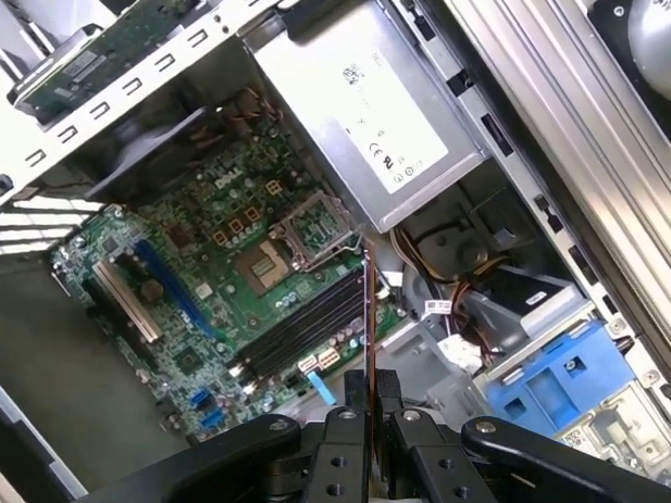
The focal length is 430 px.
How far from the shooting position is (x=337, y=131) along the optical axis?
0.250 metres

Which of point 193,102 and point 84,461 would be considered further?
point 84,461

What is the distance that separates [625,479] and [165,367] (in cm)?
39.0

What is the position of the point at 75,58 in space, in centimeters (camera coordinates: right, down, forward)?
(-19.4, -14.5, 31.9)

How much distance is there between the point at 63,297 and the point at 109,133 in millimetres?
216

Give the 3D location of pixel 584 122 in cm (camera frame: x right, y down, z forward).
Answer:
(23.7, -12.3, 40.6)

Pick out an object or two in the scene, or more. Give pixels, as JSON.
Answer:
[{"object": "ram", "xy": [370, 316]}]

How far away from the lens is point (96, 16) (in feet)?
1.266

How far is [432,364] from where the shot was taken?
42.2 centimetres

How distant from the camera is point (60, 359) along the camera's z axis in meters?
0.336

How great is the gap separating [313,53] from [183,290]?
249 mm

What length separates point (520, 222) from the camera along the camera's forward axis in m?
0.256

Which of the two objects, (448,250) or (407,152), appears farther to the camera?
(448,250)

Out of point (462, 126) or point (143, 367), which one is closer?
point (462, 126)

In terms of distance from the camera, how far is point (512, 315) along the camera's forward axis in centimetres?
27.4

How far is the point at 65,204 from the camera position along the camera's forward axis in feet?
1.094

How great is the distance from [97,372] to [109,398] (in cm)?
2.5

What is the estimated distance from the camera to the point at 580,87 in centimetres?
40.4
